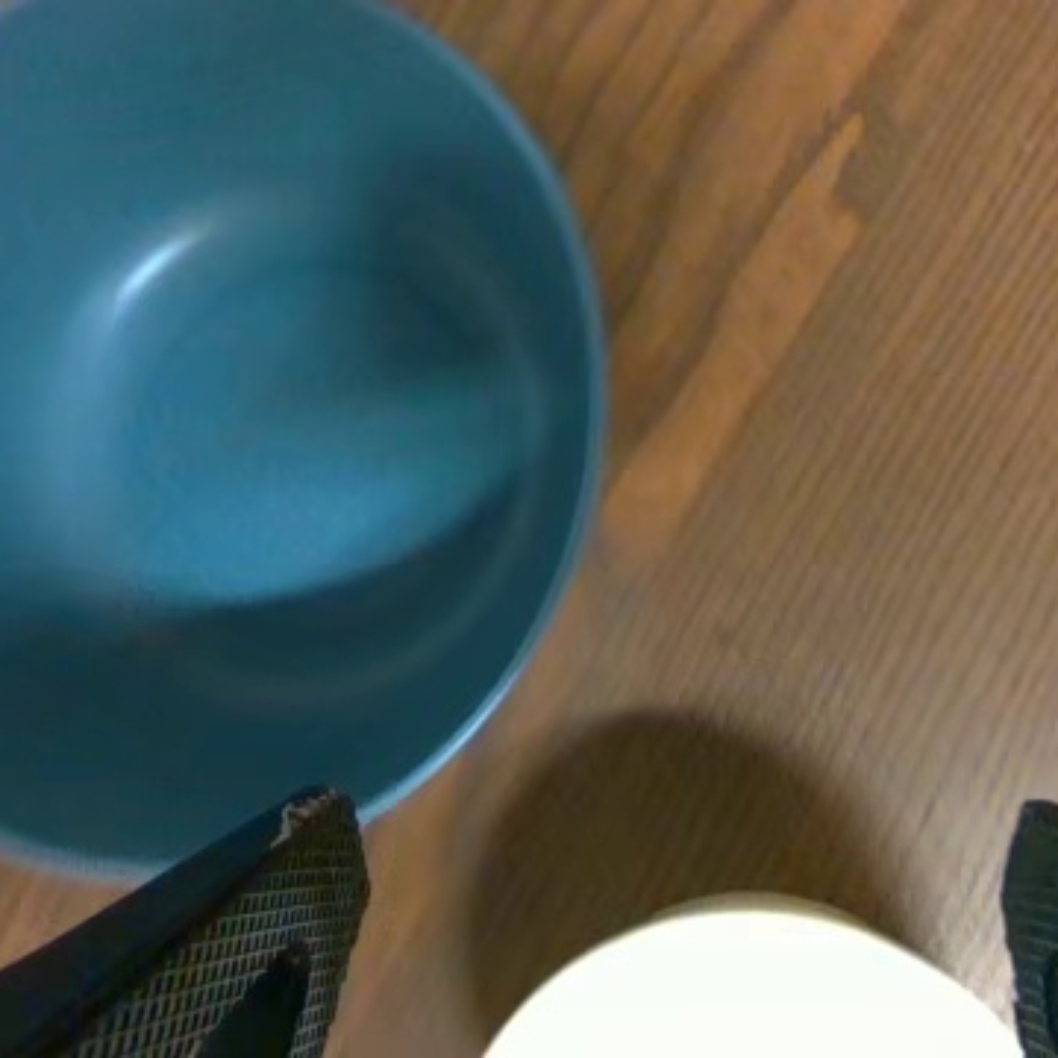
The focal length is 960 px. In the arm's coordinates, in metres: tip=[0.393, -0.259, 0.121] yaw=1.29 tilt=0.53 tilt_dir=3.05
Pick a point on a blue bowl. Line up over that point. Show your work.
Blue bowl: pixel (171, 398)
Spot straight below the gripper: (732, 724)
Gap right in the picture ≈ -0.139 m
Gap up in the picture ≈ 0.079 m
Picture right, in the arm's axes = (cos(yaw), sin(yaw)) = (cos(1.29), sin(1.29)) = (0.277, 0.961)
Picture up, in the arm's axes = (-sin(yaw), cos(yaw)) = (-0.961, 0.277)
Move = gap right × picture right + gap up × picture up = -0.139 × (0.277, 0.961) + 0.079 × (-0.961, 0.277) = (-0.114, -0.112) m
Goal = tip + move = (0.393, -0.259) + (-0.114, -0.112) = (0.279, -0.371) m
Length of the move = √((-0.114)² + (-0.112)²) = 0.160 m
Already lined up (within 0.02 m)? 0.160 ≥ 0.02, so no
